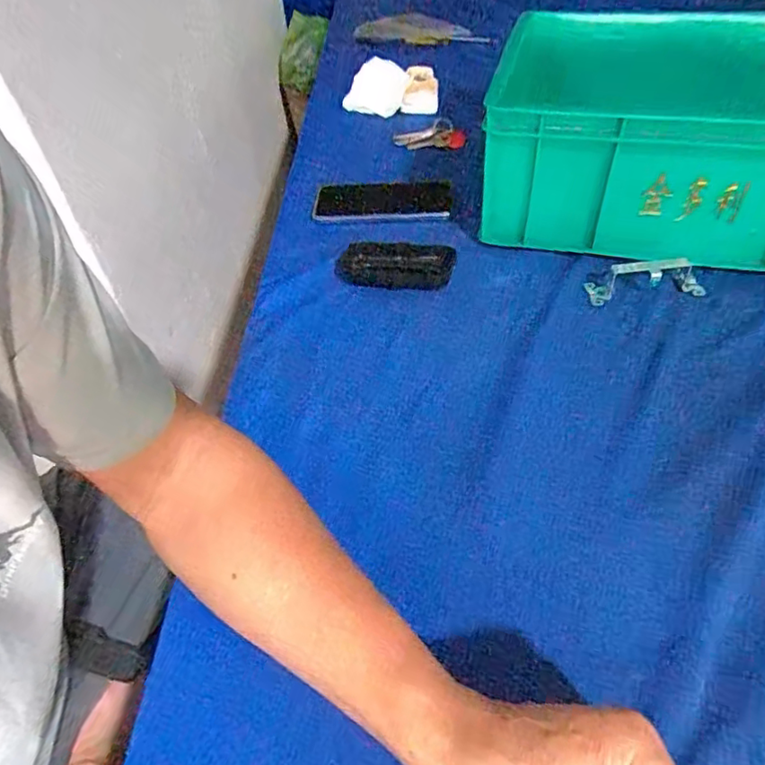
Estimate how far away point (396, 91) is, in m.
0.822
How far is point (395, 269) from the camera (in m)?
0.567
